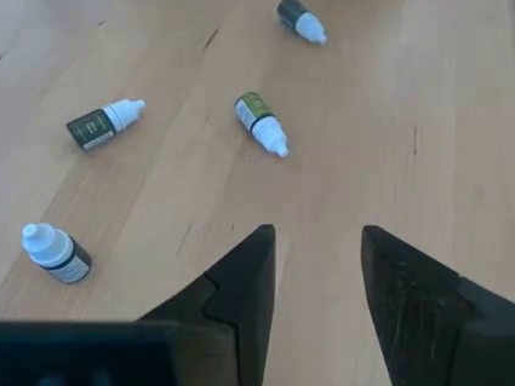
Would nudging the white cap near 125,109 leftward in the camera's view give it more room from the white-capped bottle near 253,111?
yes

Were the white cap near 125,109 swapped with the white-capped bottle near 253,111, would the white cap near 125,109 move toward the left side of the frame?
no

